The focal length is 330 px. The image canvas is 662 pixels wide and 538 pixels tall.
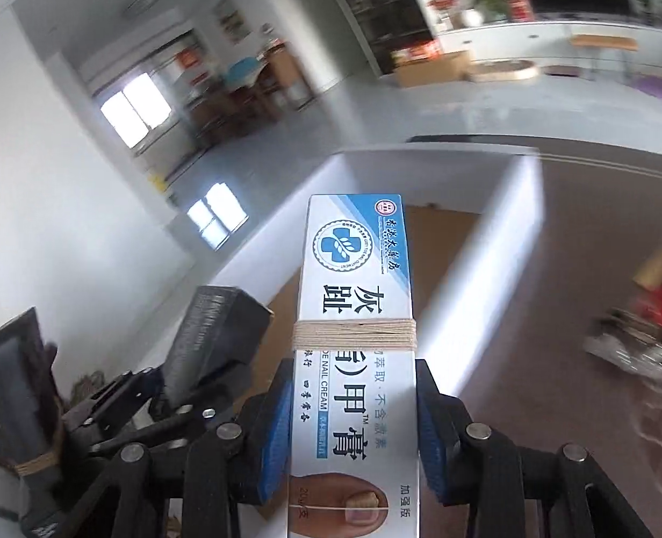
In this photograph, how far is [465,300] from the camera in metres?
0.261

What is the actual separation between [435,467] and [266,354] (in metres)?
0.404

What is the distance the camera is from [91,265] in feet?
6.656

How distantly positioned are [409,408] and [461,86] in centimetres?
354.1

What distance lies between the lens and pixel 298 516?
8.3 centimetres

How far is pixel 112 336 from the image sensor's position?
7.131 ft

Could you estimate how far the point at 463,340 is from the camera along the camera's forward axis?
0.922 feet

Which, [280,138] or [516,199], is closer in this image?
[516,199]

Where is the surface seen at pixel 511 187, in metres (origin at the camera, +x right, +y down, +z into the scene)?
(0.175, -0.083, 0.288)

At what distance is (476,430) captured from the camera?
7.2 centimetres

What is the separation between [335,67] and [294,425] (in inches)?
202.46

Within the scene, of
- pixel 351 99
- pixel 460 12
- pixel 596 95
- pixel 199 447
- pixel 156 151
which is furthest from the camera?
pixel 156 151

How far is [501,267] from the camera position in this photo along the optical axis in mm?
301

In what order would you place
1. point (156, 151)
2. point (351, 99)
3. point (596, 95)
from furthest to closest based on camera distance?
point (156, 151), point (351, 99), point (596, 95)

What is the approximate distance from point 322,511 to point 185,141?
17.769 ft

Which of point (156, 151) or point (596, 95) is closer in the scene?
point (596, 95)

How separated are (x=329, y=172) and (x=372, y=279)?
466 mm

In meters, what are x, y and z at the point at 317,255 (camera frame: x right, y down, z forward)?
(-0.005, -0.005, 0.125)

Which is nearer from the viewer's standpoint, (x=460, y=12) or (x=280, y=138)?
(x=460, y=12)

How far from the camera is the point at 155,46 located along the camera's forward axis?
3723 millimetres

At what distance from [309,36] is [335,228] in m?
4.998

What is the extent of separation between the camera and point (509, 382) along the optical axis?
275 mm

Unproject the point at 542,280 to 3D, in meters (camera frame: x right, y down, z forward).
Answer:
(0.245, 0.010, 0.331)
